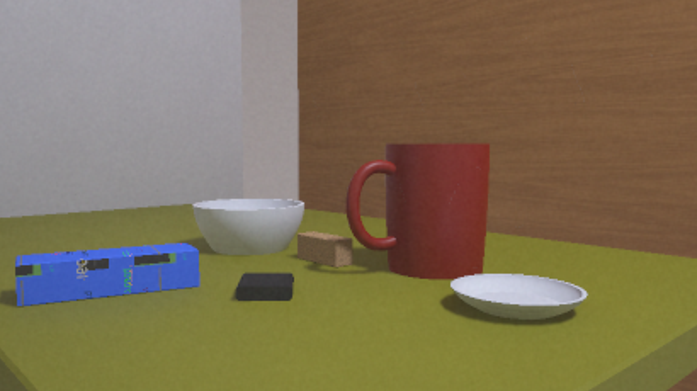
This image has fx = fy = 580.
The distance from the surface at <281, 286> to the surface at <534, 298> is 16.0 cm.
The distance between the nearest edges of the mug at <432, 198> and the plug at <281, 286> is 5.5 cm.
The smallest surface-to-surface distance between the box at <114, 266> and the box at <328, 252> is 10.8 cm.
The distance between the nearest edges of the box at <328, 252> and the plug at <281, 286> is 6.2 cm.
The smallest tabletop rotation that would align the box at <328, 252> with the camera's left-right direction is 48 degrees.
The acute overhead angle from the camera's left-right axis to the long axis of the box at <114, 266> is 29 degrees.
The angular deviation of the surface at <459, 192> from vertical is 1 degree.
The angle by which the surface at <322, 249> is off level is 89 degrees.
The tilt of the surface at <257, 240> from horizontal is 62 degrees.
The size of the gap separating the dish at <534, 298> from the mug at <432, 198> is 3.8 cm.
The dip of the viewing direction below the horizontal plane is 5 degrees.
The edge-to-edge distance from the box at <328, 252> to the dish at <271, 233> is 2.0 cm.
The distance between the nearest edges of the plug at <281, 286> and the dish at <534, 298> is 9.9 cm.
